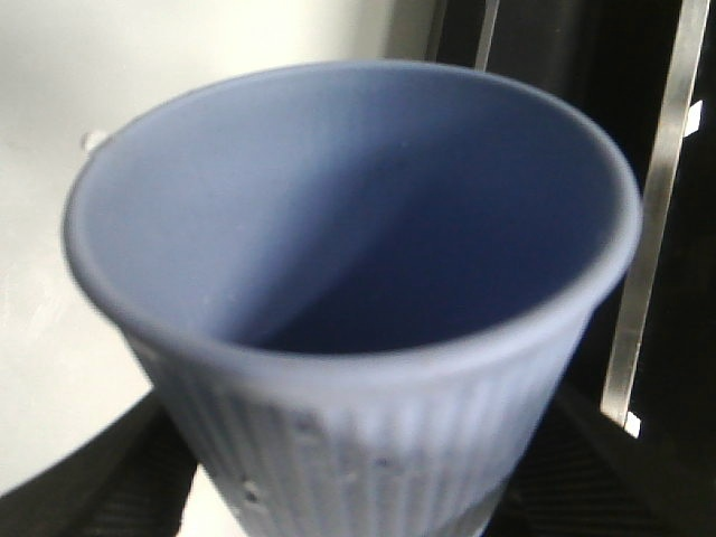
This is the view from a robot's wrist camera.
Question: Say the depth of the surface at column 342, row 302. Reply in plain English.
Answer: Its depth is about 14.1 cm.

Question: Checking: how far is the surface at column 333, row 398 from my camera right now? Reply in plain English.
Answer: Around 5.7 cm.

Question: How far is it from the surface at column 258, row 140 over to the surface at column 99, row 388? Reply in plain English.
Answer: Just about 30.2 cm.

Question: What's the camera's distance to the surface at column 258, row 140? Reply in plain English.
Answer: It's roughly 11.3 cm from the lens.

